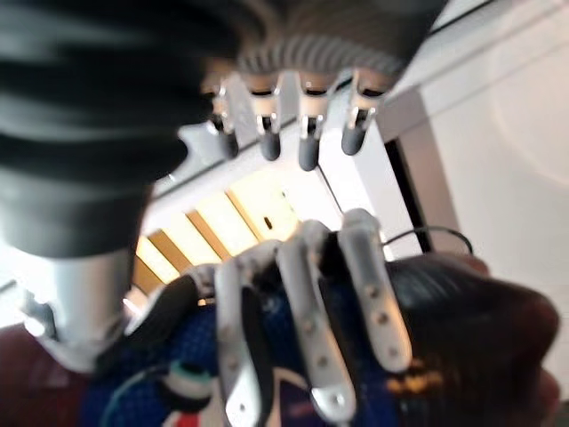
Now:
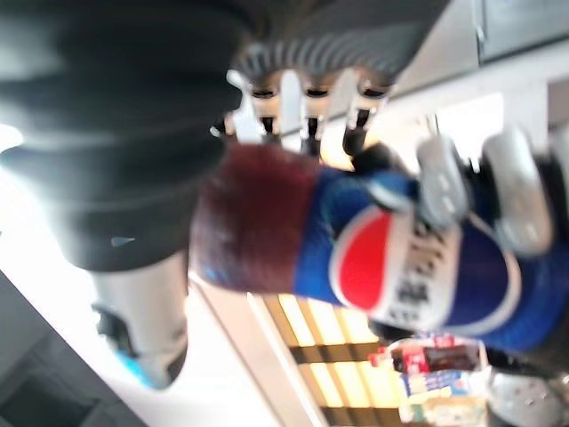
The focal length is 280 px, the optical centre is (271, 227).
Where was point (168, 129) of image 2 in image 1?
on the gripper
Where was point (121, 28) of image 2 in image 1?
on the gripper
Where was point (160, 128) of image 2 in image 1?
on the gripper
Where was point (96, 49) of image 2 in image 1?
on the gripper
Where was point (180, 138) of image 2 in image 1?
on the gripper
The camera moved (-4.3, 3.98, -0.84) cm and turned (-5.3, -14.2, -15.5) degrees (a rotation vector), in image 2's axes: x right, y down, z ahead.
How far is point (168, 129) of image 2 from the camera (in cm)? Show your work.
Match in image 1: it moves with the camera, so can't triangulate
Depth ≈ 5.0 cm
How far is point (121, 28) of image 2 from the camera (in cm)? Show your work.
Match in image 1: it moves with the camera, so can't triangulate
Depth ≈ 4.0 cm
